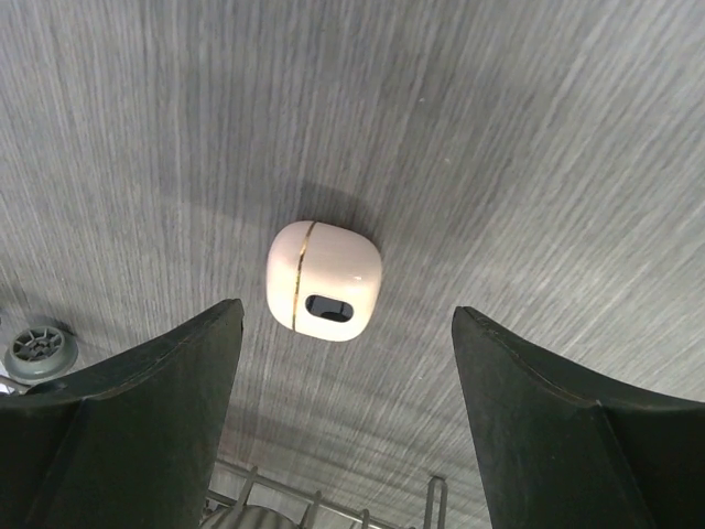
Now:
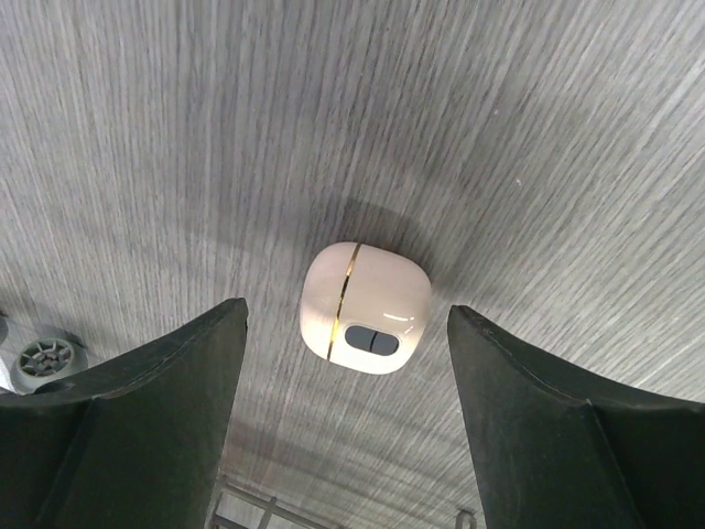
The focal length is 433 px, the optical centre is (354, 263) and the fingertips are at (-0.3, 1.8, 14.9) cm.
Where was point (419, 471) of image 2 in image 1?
[391, 439]
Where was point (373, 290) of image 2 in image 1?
[329, 263]
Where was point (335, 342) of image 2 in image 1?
[298, 311]
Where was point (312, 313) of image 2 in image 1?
[275, 285]
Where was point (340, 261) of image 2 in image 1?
[297, 238]
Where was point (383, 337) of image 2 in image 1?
[340, 305]
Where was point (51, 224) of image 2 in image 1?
[38, 216]
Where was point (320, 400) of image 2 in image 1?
[295, 375]
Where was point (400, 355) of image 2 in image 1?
[356, 322]
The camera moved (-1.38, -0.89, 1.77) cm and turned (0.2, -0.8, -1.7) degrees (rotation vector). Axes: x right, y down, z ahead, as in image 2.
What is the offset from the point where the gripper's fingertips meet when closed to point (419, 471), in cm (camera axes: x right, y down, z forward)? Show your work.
In image 1: (391, 439)
Lens distortion: small
Without the rotation = (391, 439) rotated by (-0.2, 0.8, 1.7) degrees = (392, 442)
Shift in y = 442 - 471 = -29 px
Pixels from centre = 442 - 263 = 179 px
Depth = (focal length * move down - pixels from centre * move ahead) / shift = (433 * (-0.89) - 179 * 1.77) / (-29) = (-385.37 - 316.83) / (-29) = -702.2 / (-29) = 24.2 cm
Right of the camera = (x - centre x) * depth / focal length = (419 - 354) * 24.2 / 433 = 3.6 cm
Down from the camera = (y - centre y) * depth / focal length = (471 - 263) * 24.2 / 433 = 11.6 cm
Offset = (right, down, depth) - fingertips = (3.6, 11.6, 24.2) - (-0.3, 1.8, 14.9) = (3.9, 9.8, 9.3) cm
Between the fingers? no
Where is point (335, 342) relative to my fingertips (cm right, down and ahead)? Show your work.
In image 1: (298, 311)
Lens distortion: small
Without the rotation = (298, 311) rotated by (-0.2, 0.8, 1.7) degrees = (303, 311)
Shift in x = 303 - 335 = -32 px
Pixels from centre = 303 - 354 = -51 px
Depth = (focal length * move right - pixels from centre * move ahead) / shift = (433 * (-1.38) - (-51) * 1.77) / (-32) = (-597.54 - (-90.27)) / (-32) = -507.27 / (-32) = 15.9 cm
Right of the camera = (x - centre x) * depth / focal length = (335 - 354) * 15.9 / 433 = -0.7 cm
Down from the camera = (y - centre y) * depth / focal length = (342 - 263) * 15.9 / 433 = 2.9 cm
Offset = (right, down, depth) - fingertips = (-0.7, 2.9, 15.9) - (-0.3, 1.8, 14.9) = (-0.4, 1.1, 1.0) cm
Between the fingers? maybe
